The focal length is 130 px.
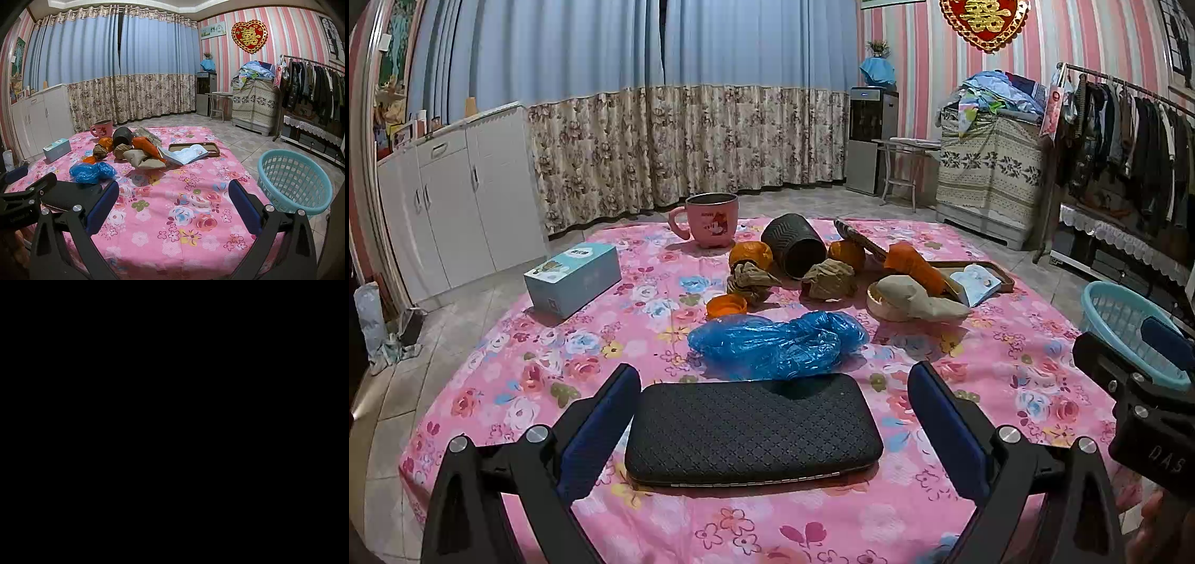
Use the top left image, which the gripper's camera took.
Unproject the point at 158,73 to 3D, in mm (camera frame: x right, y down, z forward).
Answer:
(-302, -1389, 2466)

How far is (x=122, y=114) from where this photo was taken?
234.3 cm

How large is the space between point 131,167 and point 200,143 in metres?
0.226

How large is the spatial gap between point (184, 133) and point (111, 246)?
1.501 feet

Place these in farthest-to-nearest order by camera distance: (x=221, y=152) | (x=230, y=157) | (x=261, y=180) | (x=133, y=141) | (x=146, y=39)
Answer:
(x=146, y=39) > (x=221, y=152) > (x=230, y=157) > (x=133, y=141) > (x=261, y=180)

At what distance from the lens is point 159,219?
0.179m

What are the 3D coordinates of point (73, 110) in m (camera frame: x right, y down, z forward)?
(-1.690, -0.523, 1.738)

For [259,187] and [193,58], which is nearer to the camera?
[259,187]

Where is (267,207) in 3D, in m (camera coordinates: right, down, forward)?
(0.060, 0.042, 0.061)

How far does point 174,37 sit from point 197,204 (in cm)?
320.8

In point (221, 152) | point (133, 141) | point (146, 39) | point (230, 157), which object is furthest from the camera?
point (146, 39)

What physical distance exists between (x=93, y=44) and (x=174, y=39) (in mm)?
1699

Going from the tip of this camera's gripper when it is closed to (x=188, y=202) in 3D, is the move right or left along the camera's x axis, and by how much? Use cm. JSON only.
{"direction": "right", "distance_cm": 2.5}

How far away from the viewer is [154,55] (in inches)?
89.38

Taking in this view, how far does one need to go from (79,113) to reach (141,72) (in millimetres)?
1410

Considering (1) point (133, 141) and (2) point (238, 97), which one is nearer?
(1) point (133, 141)

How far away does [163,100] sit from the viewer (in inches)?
108.50

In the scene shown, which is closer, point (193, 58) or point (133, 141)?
point (133, 141)

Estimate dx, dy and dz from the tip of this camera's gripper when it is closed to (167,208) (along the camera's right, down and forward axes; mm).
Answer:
(-11, 73, 68)

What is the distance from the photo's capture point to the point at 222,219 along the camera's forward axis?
0.171 m

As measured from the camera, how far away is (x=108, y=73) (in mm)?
1922

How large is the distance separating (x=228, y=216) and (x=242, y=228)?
0.034m

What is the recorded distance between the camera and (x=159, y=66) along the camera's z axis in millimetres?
2411

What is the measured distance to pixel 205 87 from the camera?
2.714 metres

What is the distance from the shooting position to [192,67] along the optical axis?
2.779 meters

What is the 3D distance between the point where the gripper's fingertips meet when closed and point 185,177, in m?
0.135

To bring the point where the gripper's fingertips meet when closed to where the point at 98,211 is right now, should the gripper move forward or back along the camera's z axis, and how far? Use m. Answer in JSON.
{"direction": "back", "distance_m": 0.064}
